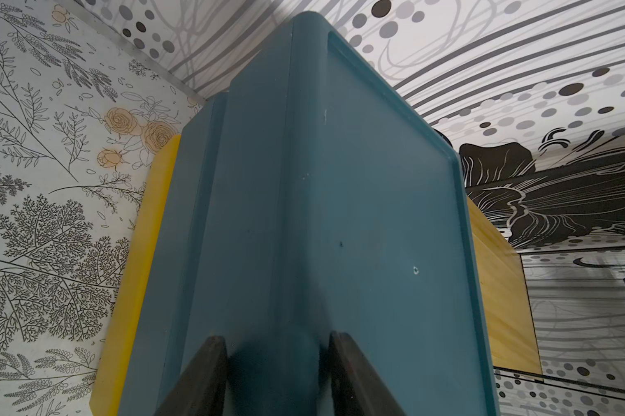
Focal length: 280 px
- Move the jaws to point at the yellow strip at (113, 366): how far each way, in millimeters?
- left by 110 mm, then down by 100 mm
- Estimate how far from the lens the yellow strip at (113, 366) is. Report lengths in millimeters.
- ~190 mm
